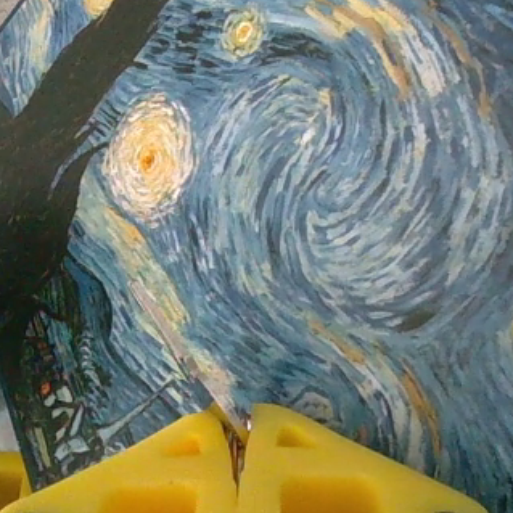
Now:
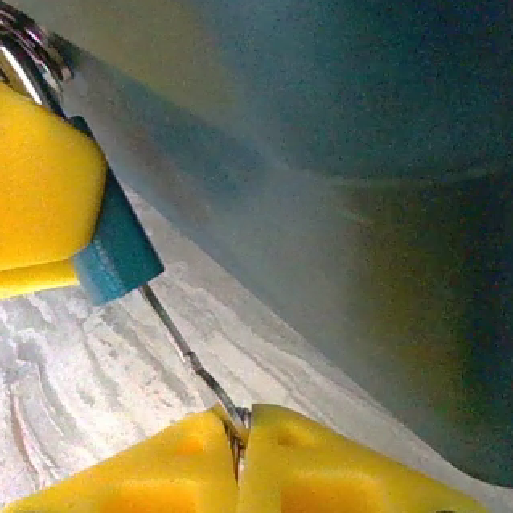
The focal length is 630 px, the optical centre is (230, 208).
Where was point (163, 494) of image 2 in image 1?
moved
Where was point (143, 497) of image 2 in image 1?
moved
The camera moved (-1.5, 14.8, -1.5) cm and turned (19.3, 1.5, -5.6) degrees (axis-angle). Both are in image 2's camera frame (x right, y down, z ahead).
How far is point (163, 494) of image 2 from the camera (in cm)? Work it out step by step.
Same point in image 1: it moved, so can't triangulate
Depth by eye ≈ 7.2 cm
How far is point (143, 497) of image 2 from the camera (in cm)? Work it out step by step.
Same point in image 1: it moved, so can't triangulate
Depth by eye ≈ 7.2 cm
